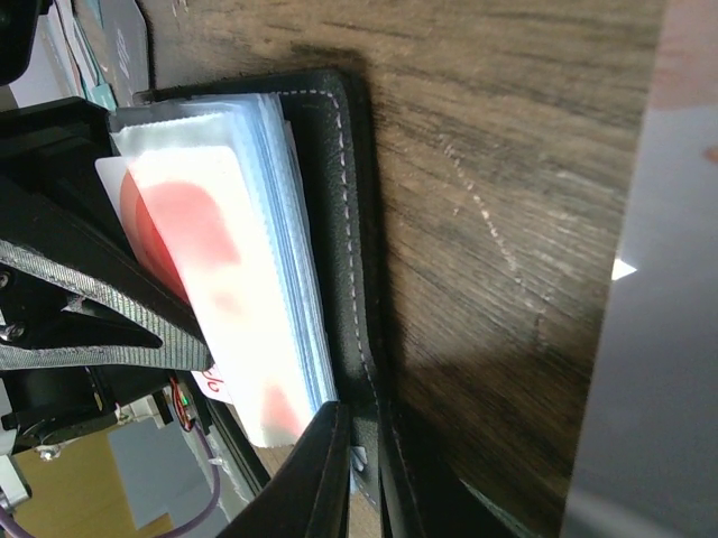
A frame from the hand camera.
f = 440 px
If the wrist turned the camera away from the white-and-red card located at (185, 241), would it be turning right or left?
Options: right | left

right

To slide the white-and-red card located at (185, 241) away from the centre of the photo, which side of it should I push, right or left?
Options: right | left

right

